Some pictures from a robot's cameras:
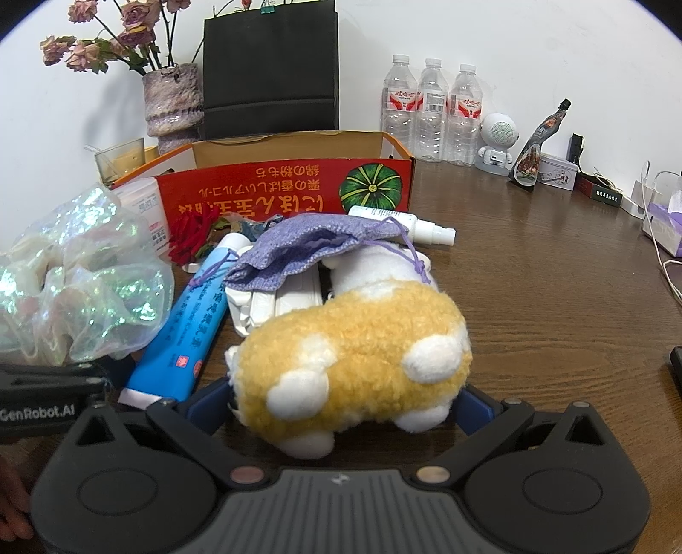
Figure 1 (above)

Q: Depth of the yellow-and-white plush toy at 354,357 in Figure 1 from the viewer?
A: 113 millimeters
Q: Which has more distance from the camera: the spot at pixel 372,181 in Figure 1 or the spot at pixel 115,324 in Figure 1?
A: the spot at pixel 372,181 in Figure 1
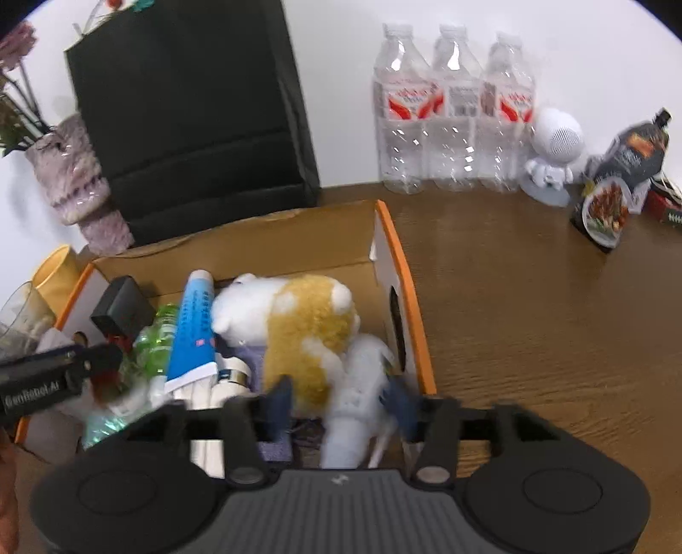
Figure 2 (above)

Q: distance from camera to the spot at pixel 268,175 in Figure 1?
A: 271 millimeters
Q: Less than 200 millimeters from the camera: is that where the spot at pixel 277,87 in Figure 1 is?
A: no
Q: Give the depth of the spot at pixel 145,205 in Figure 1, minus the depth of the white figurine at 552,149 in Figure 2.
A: -101 millimeters
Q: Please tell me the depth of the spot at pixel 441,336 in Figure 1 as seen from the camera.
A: 107 millimeters
